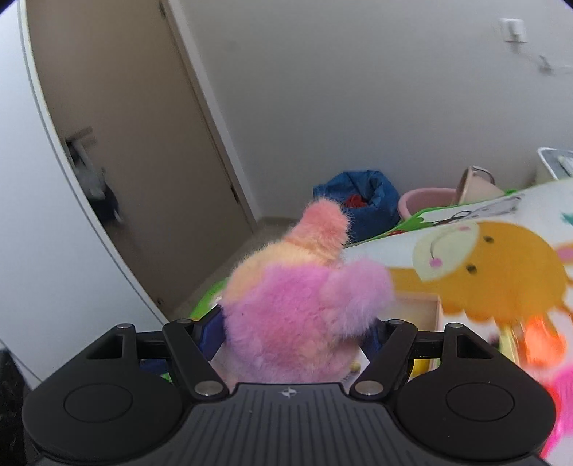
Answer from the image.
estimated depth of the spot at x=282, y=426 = 4 cm.
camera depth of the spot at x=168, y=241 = 131 cm.
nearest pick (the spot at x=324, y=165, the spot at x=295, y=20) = The spot at x=295, y=20.
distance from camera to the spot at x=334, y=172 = 127 cm.
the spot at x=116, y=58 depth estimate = 92 cm.
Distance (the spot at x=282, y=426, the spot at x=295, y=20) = 126 cm.
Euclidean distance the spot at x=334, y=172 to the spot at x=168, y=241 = 89 cm.
